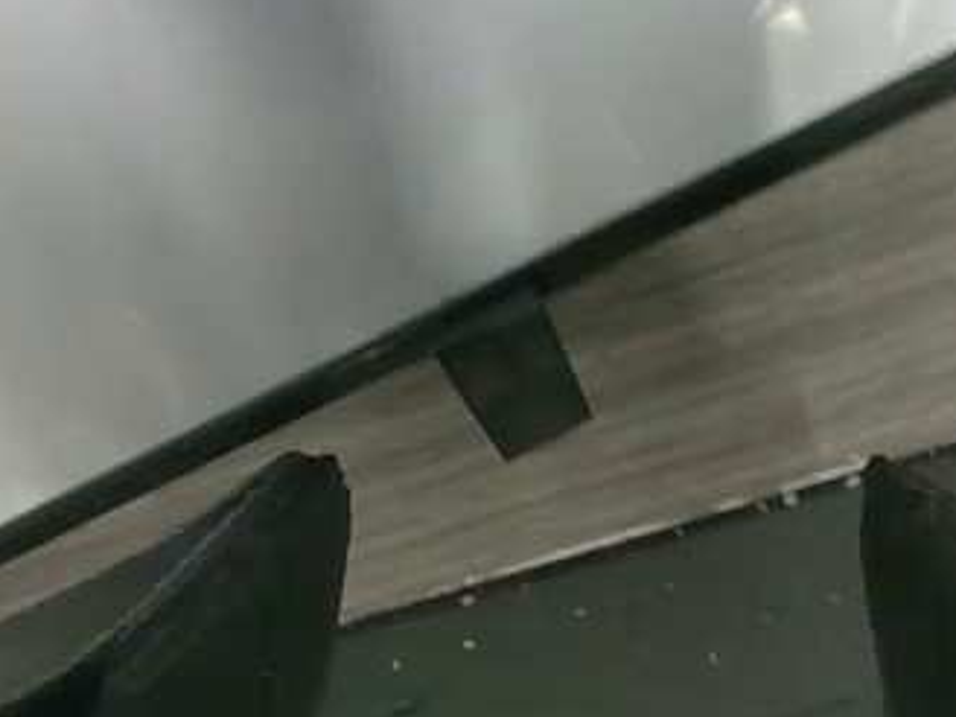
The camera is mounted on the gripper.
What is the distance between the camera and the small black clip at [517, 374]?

14 centimetres

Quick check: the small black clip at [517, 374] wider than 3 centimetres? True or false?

False

